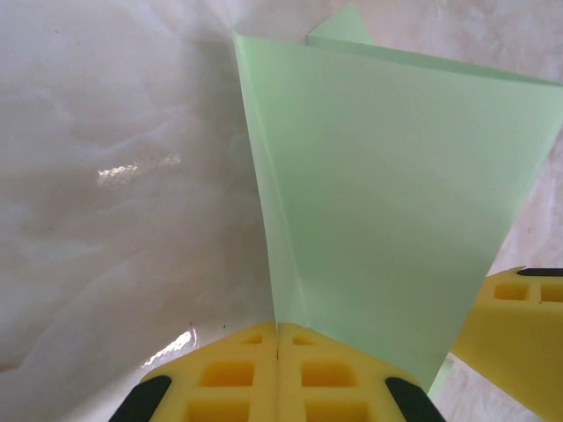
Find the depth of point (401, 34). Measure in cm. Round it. Depth: 14 cm.
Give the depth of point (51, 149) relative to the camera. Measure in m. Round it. 0.08 m, roughly.
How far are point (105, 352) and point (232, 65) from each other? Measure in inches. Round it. Estimated: 3 in.
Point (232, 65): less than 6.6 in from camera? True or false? true
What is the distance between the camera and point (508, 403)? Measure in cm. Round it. Maybe 25 cm.
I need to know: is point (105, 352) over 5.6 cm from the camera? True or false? true
